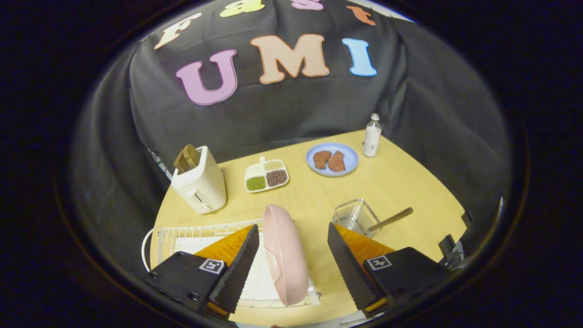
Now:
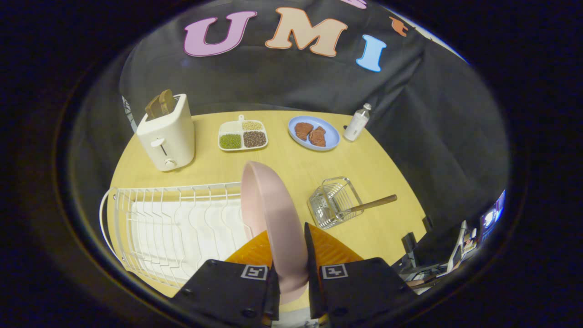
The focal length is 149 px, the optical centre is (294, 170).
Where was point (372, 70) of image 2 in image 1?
[370, 75]
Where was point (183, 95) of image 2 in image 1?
[204, 148]
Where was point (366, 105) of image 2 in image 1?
[373, 116]
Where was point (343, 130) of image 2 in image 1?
[362, 148]
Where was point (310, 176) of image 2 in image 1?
[334, 203]
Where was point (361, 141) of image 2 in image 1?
[383, 154]
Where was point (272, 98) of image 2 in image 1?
[288, 132]
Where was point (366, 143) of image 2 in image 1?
[389, 154]
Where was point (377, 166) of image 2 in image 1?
[404, 176]
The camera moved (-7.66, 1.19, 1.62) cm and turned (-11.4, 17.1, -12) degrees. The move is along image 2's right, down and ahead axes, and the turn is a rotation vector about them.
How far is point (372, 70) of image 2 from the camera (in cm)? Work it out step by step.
Same point in image 1: (370, 75)
Lens distortion: too large to triangulate
Estimated depth ≈ 57.5 cm
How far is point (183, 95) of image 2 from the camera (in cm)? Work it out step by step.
Same point in image 1: (204, 148)
Lens distortion: too large to triangulate
Estimated depth ≈ 30.1 cm
